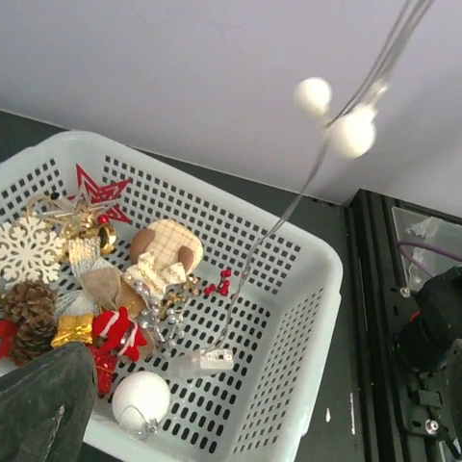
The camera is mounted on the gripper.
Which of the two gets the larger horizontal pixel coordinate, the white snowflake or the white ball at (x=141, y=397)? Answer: the white ball
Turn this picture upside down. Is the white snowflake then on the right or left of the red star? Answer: right
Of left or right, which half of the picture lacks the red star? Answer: right
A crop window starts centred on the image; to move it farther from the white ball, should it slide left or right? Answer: right
